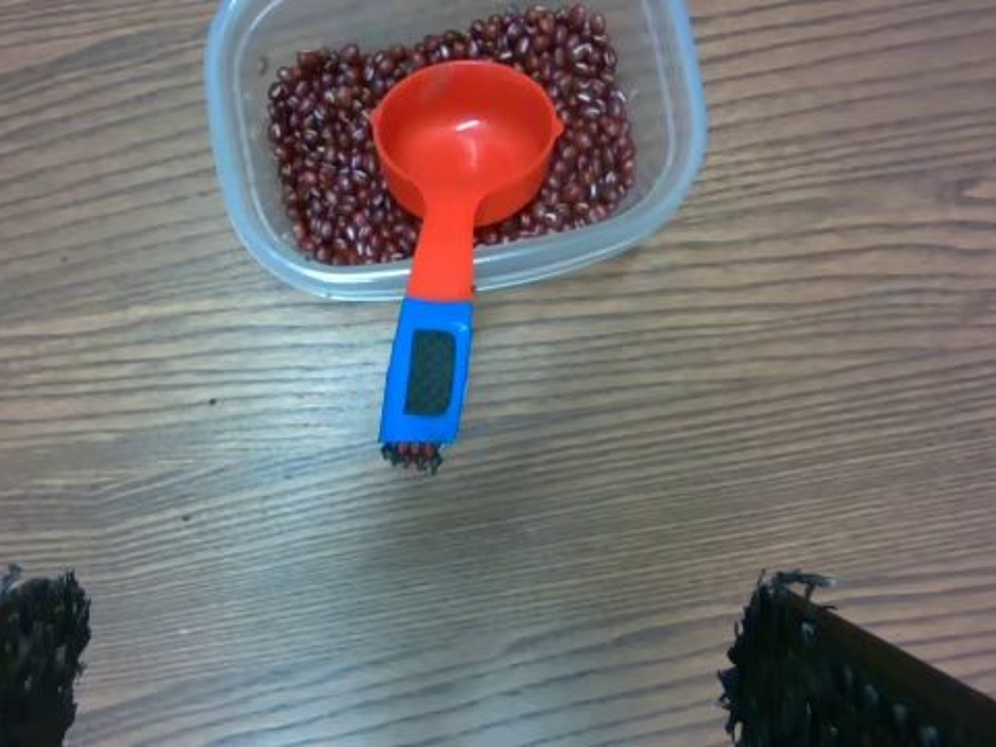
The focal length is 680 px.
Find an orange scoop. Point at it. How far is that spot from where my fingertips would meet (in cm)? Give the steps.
Where the fingertips would meet: pixel (416, 617), depth ≈ 9.5 cm
Orange scoop: pixel (467, 125), depth ≈ 26.4 cm
Forward = object depth − fingertip depth = 26.4 − 9.5 = 16.9 cm
Right of the fingertips ≈ 2.0 cm
Down from the fingertips ≈ -13.1 cm
Total distance = √(forward² + right² + down²) = √(16.9² + 2.0² + (-13.1)²) = 21.5 cm
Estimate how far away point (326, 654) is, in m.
0.290
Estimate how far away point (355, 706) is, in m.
0.290
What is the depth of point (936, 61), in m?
0.291
